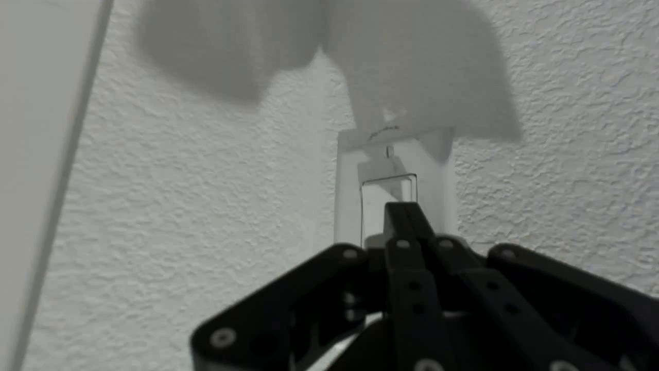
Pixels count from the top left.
**How big is the depth gap between the pale wall plate at x=436, y=169 and the spot at pixel x=506, y=248? Use a full sentence.**
The front-to-back separation from the spot at pixel x=506, y=248 back to the pale wall plate at x=436, y=169 is 0.072m.

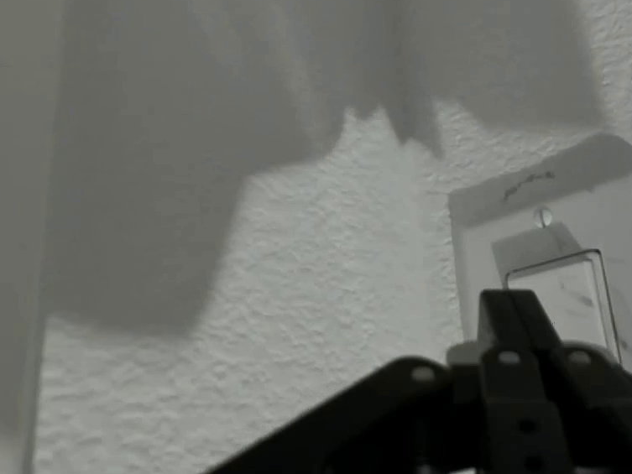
**How big is the depth gap between the white rocker light switch at x=566, y=296 and the spot at pixel x=1, y=390? Use a full sentence.**
The front-to-back separation from the spot at pixel x=1, y=390 back to the white rocker light switch at x=566, y=296 is 0.056m.

